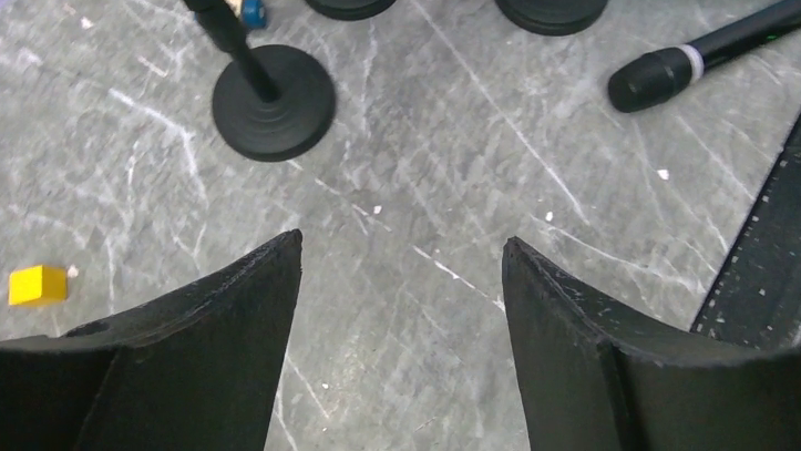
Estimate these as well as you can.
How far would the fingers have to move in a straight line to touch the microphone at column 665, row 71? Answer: Around 337 mm
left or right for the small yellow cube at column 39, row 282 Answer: Left
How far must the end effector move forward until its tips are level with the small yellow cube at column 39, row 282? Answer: Around 91 mm
